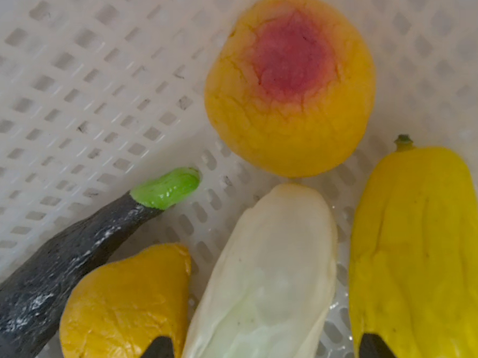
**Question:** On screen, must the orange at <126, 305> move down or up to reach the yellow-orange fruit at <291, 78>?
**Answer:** up

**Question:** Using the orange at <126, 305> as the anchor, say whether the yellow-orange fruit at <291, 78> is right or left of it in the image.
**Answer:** right

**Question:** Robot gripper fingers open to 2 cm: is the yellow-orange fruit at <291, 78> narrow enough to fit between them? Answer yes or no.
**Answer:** no

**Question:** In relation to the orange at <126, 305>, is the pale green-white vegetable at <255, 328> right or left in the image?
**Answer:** right

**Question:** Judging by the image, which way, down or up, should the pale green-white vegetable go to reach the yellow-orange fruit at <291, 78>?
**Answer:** up

